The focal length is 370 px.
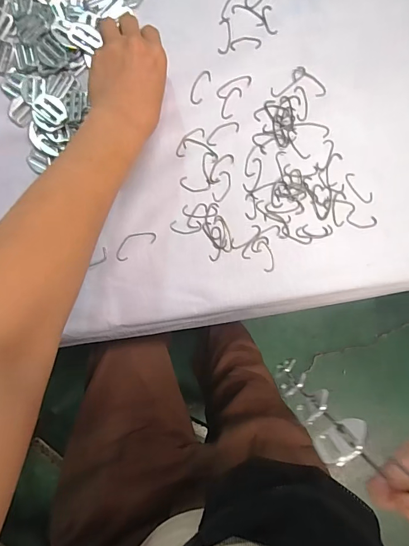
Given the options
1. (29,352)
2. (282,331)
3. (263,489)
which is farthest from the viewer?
(282,331)

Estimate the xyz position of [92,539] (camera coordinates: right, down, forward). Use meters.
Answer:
(-0.125, 0.296, 0.410)

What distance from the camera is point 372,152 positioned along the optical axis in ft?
1.336

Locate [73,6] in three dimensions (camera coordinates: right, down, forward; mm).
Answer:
(-133, -271, 396)

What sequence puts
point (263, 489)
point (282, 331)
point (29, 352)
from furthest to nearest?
point (282, 331) > point (263, 489) > point (29, 352)

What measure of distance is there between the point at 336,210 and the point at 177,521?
0.368m

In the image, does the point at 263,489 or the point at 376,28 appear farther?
the point at 376,28

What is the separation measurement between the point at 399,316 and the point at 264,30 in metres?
1.042

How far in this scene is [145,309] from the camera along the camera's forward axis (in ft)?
1.262

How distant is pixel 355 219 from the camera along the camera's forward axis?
403mm

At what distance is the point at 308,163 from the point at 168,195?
0.154 metres

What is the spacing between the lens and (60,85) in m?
0.394

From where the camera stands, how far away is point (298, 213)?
40.1 centimetres

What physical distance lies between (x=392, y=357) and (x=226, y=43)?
1.116 metres

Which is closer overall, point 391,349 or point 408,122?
point 408,122

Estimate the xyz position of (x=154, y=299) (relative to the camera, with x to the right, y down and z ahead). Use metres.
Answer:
(-0.051, 0.028, 0.386)

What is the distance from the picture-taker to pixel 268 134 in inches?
15.96

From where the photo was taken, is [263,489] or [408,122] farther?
[408,122]

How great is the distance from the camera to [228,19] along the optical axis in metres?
0.412

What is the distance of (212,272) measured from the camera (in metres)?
0.393

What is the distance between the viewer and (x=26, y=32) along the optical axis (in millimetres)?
390

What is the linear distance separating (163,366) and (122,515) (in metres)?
0.192
